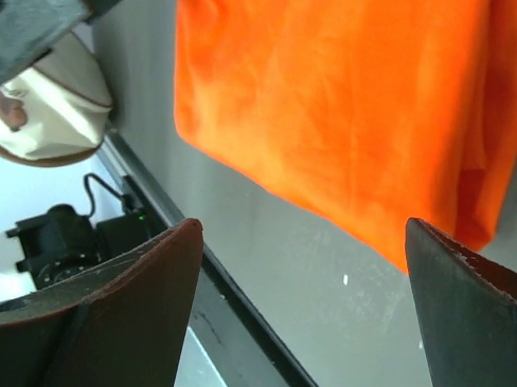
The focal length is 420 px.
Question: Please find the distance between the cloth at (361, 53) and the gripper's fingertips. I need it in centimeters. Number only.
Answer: 7.4

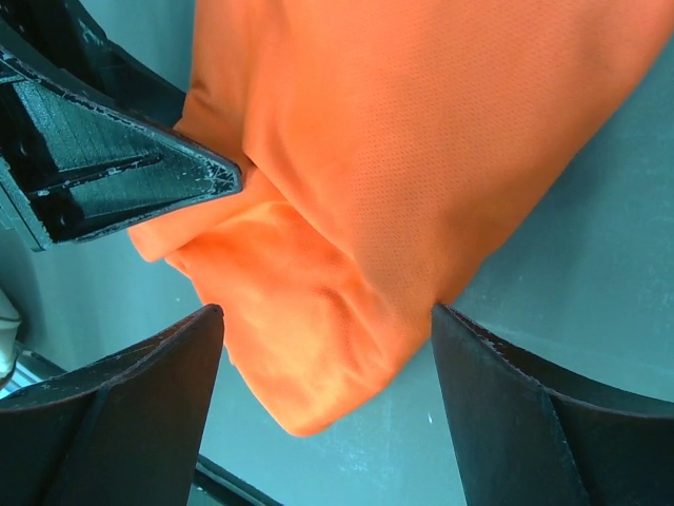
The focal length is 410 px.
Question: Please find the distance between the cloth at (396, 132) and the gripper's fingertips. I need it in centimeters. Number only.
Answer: 6.8

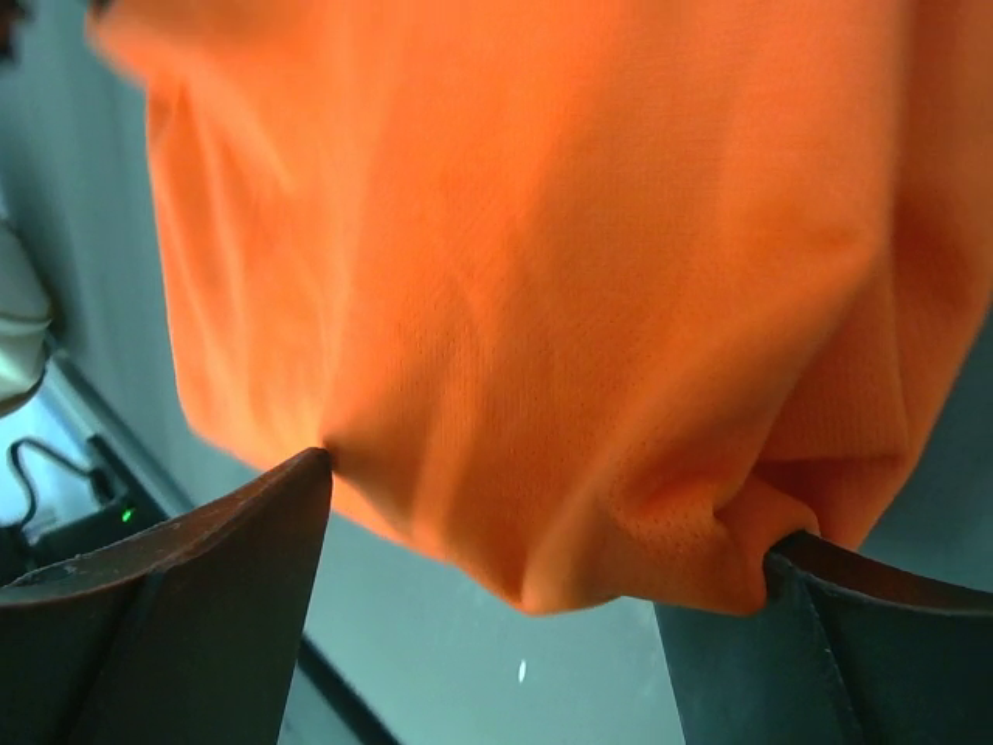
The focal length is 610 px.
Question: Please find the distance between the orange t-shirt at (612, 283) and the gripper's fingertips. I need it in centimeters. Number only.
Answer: 6.7

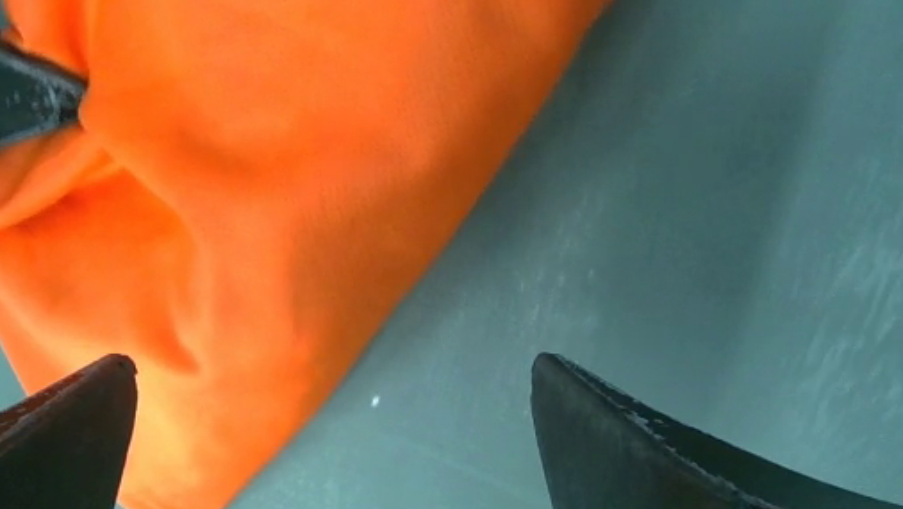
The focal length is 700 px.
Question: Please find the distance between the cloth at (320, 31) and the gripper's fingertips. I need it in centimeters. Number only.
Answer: 7.4

